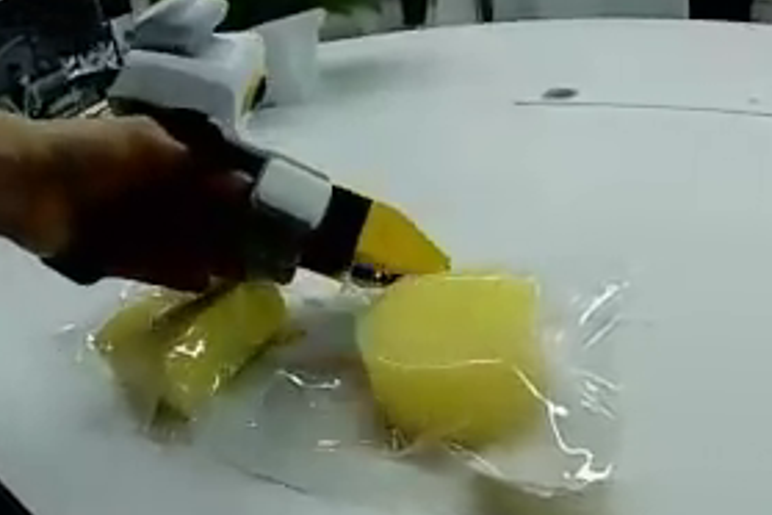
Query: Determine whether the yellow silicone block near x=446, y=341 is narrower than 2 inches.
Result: Nope.
